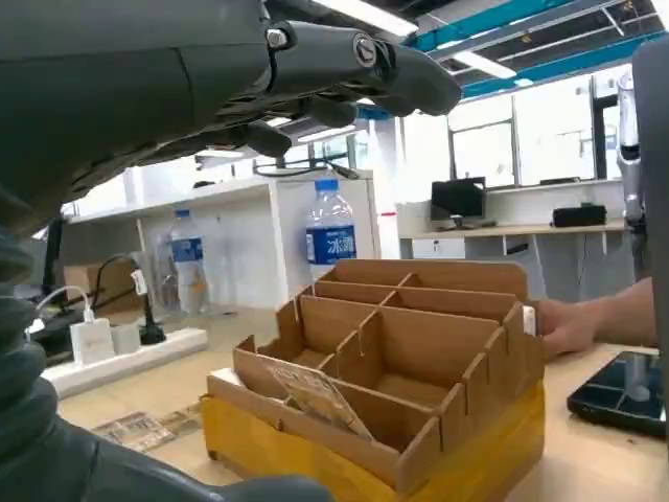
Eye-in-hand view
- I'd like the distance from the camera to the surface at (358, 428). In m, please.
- 0.226 m
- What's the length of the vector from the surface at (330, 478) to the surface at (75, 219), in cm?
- 115.9 cm
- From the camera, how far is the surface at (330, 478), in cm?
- 24.3 cm
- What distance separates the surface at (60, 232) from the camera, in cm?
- 118.3 cm
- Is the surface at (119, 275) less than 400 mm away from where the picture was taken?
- no
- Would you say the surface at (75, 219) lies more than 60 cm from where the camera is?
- yes
